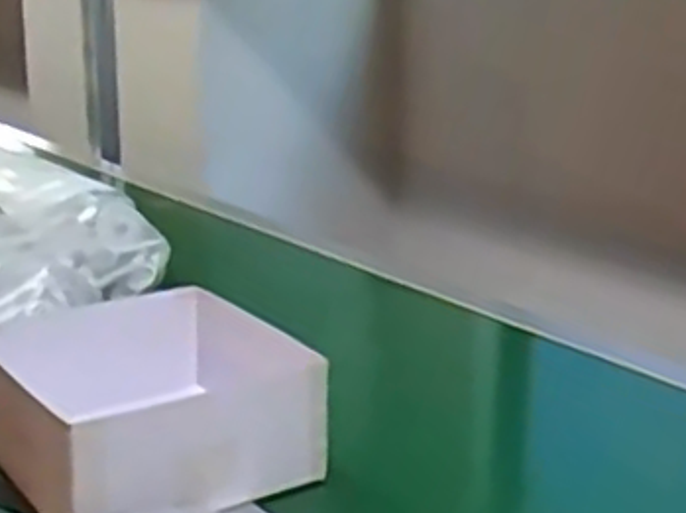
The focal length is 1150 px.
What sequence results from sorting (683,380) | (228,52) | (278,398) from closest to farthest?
(278,398), (228,52), (683,380)

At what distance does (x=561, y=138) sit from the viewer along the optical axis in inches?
103.83

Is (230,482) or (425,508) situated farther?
(425,508)

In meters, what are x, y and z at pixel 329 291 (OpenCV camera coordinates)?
(-0.028, 0.070, 2.303)

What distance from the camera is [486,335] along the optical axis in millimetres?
2620

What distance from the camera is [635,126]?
8.690ft

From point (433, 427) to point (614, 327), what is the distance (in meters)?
0.49

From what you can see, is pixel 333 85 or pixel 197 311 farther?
pixel 333 85

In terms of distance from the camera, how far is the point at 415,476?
2487mm

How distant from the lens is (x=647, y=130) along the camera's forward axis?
2.64 m

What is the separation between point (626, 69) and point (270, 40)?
865mm

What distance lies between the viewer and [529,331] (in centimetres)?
266.2

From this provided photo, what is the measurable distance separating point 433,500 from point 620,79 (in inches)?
40.30

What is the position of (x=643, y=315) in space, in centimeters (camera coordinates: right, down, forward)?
(68.2, 13.3, 266.9)

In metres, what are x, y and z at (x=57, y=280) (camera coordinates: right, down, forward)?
(-0.253, 0.021, 1.013)

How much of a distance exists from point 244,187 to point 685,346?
108.6 centimetres

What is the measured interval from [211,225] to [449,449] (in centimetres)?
84.2

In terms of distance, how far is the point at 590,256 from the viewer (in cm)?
267.4

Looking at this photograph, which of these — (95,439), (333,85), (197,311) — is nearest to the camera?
(95,439)

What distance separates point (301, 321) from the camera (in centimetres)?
225.4

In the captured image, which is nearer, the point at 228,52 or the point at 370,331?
the point at 228,52

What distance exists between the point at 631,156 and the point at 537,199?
0.23 meters

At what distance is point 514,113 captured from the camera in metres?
2.60
